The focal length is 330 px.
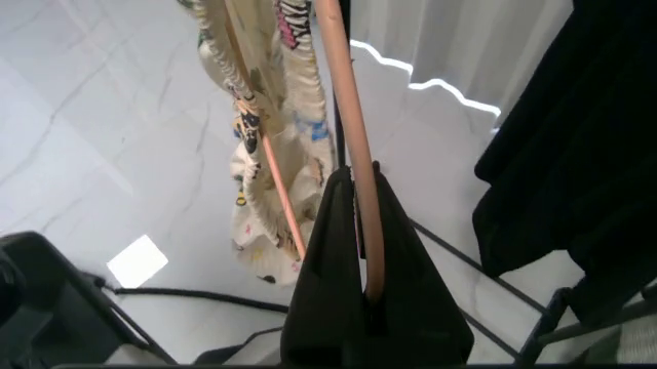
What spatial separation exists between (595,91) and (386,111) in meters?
1.067

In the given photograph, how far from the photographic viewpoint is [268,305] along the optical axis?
1022 mm

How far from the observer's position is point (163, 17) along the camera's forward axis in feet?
6.118

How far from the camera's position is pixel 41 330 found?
1.096 feet

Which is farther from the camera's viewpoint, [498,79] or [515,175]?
[498,79]

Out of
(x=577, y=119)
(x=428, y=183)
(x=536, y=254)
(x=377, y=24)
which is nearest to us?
(x=577, y=119)

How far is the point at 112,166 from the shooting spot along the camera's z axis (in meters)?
1.319

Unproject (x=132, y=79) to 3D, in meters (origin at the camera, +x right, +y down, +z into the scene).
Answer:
(-0.936, -0.514, 1.600)

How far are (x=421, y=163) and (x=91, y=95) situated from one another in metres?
1.532

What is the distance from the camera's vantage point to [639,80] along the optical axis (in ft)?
1.076

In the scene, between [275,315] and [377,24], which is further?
[377,24]

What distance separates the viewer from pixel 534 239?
1.695 feet

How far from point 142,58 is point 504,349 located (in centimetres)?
197.2

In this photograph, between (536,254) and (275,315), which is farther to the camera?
(275,315)

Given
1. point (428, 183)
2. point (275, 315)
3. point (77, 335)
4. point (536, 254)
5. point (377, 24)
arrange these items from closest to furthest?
point (77, 335), point (536, 254), point (275, 315), point (428, 183), point (377, 24)

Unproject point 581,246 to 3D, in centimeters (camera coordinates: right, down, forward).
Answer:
(29.8, 7.2, 38.0)

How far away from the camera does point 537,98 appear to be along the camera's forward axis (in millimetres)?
561

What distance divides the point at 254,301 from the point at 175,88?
1091 millimetres

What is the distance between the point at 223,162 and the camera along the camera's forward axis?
1.326m

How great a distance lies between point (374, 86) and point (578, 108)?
3.787 feet

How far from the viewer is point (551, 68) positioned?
1.712ft

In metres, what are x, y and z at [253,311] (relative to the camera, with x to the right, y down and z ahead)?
(-0.221, 0.387, 1.012)

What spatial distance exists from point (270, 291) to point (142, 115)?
100.3cm
